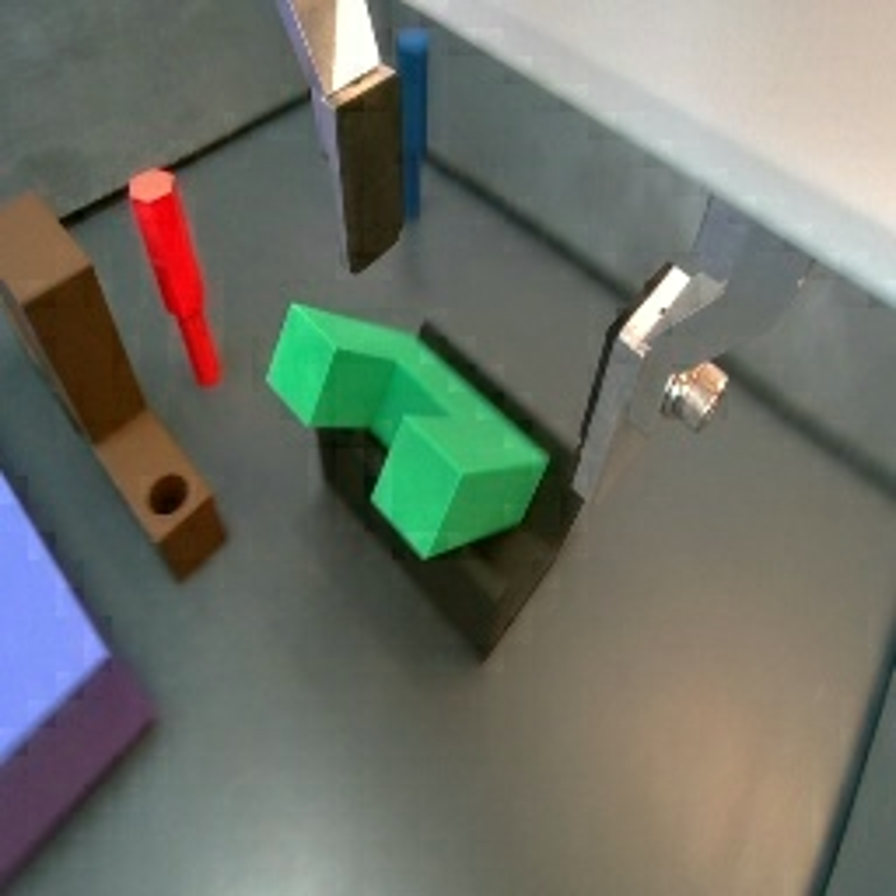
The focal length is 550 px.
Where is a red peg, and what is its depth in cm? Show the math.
Pixel: (155, 208)
Opposite edges: (157, 283), (197, 272)
Apparent span = √((197 - 157)² + (283 - 272)²) = 41 px
Physical span ≈ 2.1 cm
Depth = focal length · physical span / apparent span = 550 · 2.1 / 41 = 28.2 cm
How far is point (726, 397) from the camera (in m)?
0.358
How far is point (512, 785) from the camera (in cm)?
23.7
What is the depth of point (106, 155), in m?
0.419
